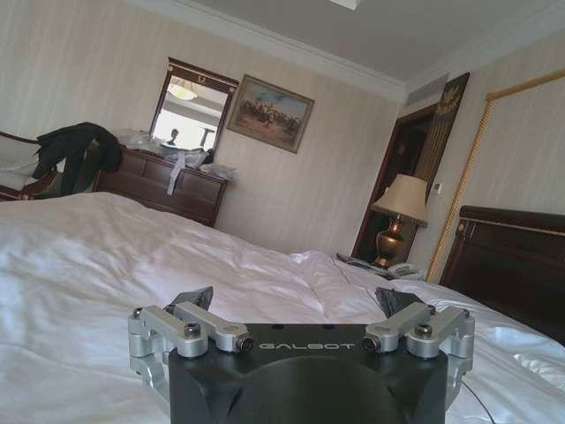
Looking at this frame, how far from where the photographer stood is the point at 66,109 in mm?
3547

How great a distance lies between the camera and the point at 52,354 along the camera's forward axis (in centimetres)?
46.3

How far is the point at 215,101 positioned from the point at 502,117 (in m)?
2.634

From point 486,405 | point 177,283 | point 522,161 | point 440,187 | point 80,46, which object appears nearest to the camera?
point 486,405

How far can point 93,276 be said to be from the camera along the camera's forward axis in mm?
732

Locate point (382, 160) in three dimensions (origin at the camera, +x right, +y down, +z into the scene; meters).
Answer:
(1.197, -0.621, 3.953)

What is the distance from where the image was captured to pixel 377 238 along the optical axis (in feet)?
8.859

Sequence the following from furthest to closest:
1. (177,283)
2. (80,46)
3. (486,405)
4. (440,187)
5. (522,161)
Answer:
(80,46)
(440,187)
(522,161)
(177,283)
(486,405)

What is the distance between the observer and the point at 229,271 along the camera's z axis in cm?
114.4

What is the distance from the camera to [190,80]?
3620mm

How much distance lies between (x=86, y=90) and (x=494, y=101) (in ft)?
12.160

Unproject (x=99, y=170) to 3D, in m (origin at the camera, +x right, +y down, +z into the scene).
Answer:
(-1.651, -0.403, 3.172)

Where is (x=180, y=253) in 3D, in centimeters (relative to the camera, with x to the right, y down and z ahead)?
(-32.2, 13.0, 113.9)

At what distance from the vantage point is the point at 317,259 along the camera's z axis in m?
1.634

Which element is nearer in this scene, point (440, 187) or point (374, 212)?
point (440, 187)

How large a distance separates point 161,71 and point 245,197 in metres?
1.593

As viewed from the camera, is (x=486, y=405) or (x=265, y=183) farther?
(x=265, y=183)

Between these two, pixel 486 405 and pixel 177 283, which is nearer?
pixel 486 405

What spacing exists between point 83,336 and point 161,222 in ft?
3.602

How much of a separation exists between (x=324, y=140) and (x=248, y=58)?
1200 millimetres

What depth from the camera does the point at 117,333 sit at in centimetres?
55.4

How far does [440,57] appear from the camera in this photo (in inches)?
123.41

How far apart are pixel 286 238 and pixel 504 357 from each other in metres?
3.075
